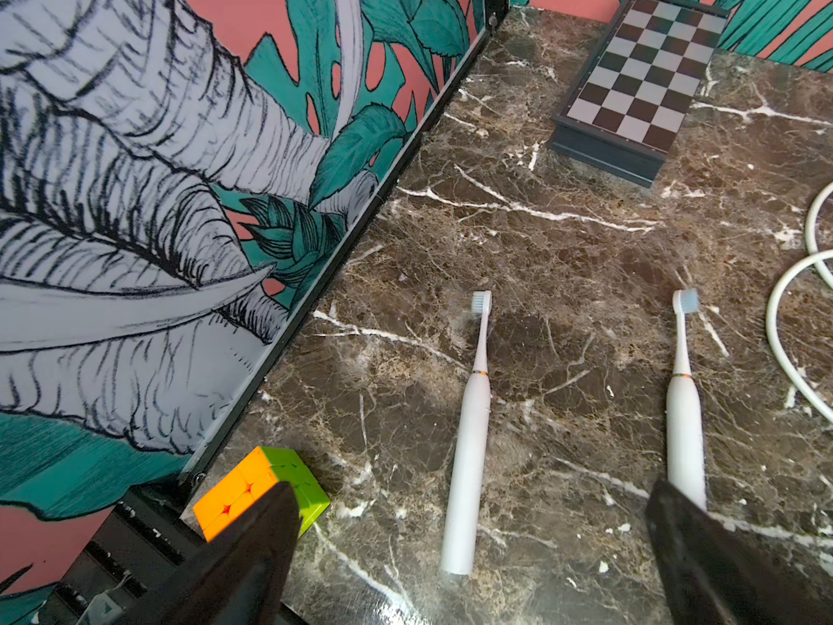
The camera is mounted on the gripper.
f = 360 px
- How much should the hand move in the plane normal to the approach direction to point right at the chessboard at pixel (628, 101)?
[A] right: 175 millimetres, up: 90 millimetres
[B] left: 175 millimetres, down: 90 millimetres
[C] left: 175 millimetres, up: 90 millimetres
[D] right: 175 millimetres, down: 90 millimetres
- A
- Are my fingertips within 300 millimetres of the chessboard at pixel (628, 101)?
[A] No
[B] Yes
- A
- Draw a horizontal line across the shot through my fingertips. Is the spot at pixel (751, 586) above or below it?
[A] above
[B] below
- B
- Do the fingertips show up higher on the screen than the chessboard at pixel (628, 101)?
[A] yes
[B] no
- B
